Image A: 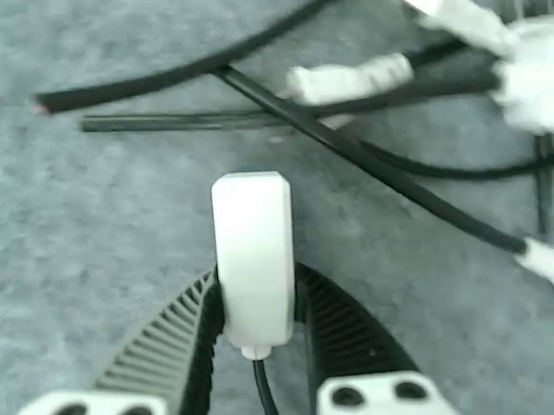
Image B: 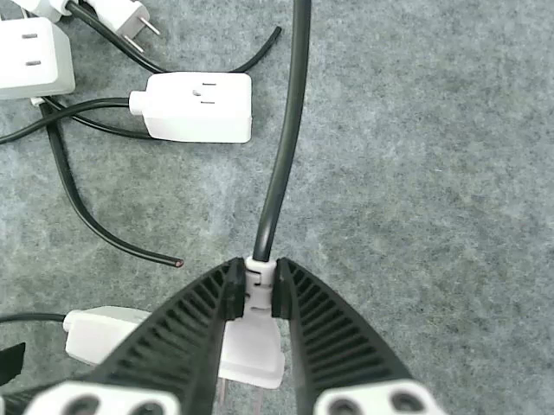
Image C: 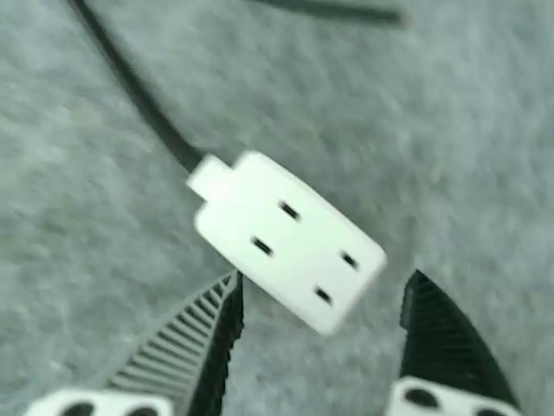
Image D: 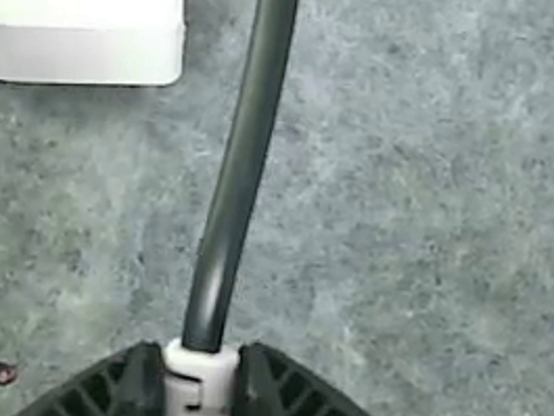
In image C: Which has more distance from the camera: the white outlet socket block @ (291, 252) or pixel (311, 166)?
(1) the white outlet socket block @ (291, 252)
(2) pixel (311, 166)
2

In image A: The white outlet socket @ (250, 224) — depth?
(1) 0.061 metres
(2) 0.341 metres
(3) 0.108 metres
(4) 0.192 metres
3

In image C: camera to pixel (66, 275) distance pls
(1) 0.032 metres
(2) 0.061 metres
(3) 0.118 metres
3

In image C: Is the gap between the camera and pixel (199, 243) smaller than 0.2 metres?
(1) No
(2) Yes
2

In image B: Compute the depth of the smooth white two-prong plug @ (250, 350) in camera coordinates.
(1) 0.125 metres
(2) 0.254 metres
1

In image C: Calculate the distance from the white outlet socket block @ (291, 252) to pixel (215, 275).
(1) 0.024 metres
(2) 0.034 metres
2

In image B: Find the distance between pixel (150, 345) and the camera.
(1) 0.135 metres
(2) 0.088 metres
2

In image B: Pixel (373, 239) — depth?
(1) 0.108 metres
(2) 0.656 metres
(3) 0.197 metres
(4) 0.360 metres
3

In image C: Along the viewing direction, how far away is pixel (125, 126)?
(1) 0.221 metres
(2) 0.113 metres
2

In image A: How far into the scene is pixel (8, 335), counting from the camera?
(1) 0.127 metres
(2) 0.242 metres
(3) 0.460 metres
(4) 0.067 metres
1

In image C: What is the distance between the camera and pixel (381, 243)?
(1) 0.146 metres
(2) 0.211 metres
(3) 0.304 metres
1

